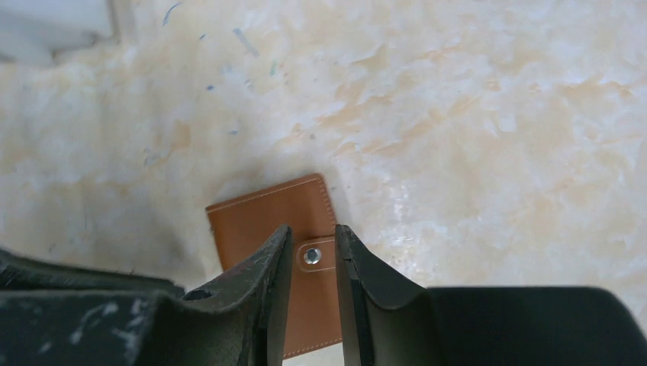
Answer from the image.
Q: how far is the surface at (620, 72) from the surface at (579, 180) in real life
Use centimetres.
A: About 8cm.
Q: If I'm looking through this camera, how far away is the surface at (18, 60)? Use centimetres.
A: Roughly 22cm.
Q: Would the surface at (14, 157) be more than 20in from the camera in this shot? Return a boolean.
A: false
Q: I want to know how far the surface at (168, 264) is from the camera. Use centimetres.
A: 22cm, roughly.
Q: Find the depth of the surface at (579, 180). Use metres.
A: Looks like 0.23m.
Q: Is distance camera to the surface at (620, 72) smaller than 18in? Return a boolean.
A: true
